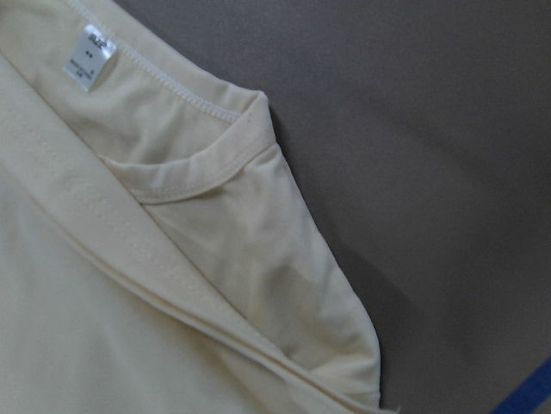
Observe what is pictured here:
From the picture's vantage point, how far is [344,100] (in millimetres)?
171

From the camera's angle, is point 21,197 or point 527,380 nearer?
point 527,380

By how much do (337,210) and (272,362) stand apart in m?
0.070

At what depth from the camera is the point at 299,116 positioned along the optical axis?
17.5 cm

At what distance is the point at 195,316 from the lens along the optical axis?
0.564 feet

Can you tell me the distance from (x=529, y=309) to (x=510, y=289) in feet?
0.034

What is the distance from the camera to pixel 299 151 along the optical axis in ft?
0.574

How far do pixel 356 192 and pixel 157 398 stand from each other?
12.6 cm

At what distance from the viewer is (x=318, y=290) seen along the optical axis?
0.553ft

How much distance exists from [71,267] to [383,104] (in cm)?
15.9

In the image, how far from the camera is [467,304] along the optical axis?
0.533 ft

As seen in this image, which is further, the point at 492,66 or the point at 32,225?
the point at 32,225

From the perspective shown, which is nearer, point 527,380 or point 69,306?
point 527,380

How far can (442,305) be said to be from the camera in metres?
0.164

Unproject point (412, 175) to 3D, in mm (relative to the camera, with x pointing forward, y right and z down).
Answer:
(166, 57, -13)

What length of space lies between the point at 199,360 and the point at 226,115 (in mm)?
110

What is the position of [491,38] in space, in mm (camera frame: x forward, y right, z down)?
(161, 87, -68)

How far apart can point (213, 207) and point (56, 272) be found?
3.24 inches

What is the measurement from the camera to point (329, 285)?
0.168 metres

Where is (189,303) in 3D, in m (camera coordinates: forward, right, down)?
(0.172, -0.037, 0.042)

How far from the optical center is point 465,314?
0.533ft
